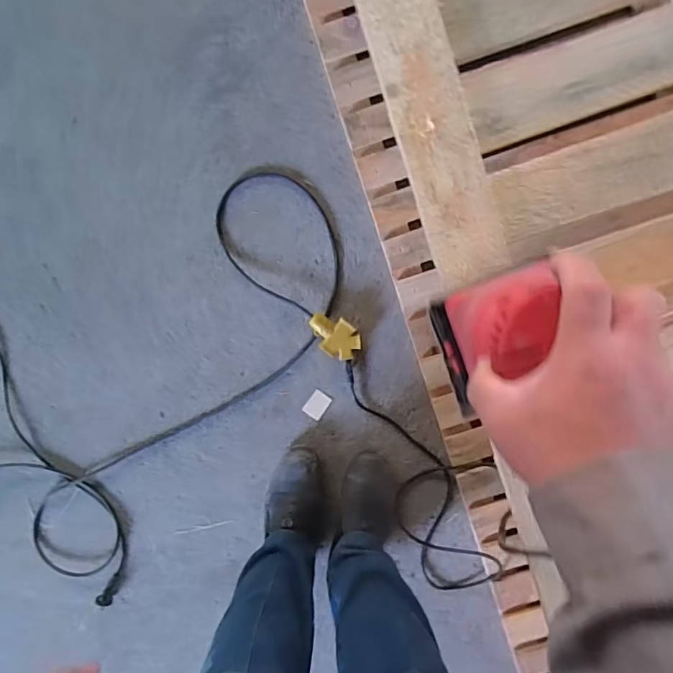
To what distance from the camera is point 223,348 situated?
100.2cm

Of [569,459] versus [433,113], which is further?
[433,113]

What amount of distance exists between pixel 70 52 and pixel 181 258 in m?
0.441

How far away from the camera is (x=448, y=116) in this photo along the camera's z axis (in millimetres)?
409

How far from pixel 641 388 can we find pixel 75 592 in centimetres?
117.4

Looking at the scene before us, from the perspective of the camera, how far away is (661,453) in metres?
0.265

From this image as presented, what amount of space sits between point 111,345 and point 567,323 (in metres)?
0.944

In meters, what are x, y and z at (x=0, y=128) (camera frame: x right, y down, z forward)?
(-0.686, -0.425, 1.020)

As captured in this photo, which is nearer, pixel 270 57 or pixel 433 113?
pixel 433 113

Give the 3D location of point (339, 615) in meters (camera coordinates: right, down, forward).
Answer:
(0.005, 0.447, 0.802)

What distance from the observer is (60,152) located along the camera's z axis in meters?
1.006

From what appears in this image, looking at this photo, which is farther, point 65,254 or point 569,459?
point 65,254

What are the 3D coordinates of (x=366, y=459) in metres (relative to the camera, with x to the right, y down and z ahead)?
(0.060, 0.245, 0.997)

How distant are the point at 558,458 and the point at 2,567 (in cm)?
142.2

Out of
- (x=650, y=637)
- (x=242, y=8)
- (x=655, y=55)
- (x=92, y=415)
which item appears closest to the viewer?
(x=650, y=637)

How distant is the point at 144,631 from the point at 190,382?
22.06 inches

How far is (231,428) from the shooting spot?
40.49 inches

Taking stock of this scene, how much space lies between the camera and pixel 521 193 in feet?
1.393

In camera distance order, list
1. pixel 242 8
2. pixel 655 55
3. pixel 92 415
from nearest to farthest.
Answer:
pixel 655 55
pixel 242 8
pixel 92 415

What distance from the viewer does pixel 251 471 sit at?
3.368ft

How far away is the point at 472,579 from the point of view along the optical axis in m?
1.017

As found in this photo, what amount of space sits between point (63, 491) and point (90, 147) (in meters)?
0.708

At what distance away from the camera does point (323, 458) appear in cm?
100.5
